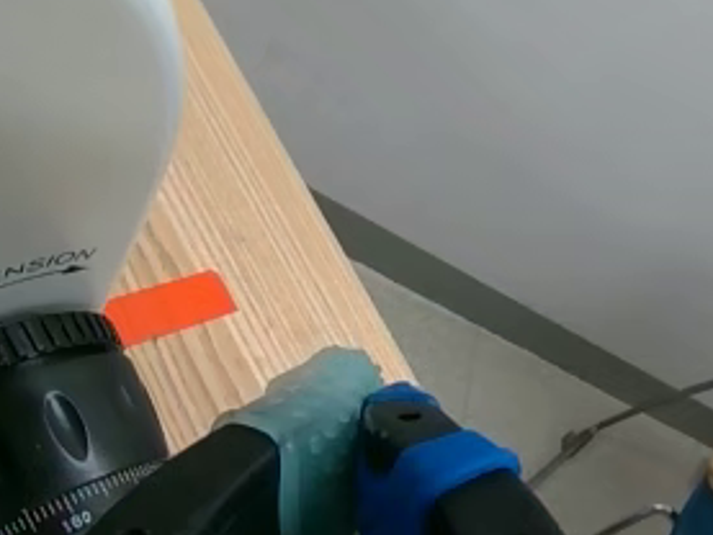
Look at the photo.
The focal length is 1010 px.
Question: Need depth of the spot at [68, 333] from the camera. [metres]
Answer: About 0.209 m.

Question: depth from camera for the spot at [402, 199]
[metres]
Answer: About 1.366 m.

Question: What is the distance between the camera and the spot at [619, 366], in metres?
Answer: About 1.565 m.

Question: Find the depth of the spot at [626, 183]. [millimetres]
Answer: About 1266 mm.

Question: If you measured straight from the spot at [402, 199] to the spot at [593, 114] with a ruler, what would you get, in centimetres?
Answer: About 29.0 cm.

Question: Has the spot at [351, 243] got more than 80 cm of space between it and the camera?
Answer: Yes.

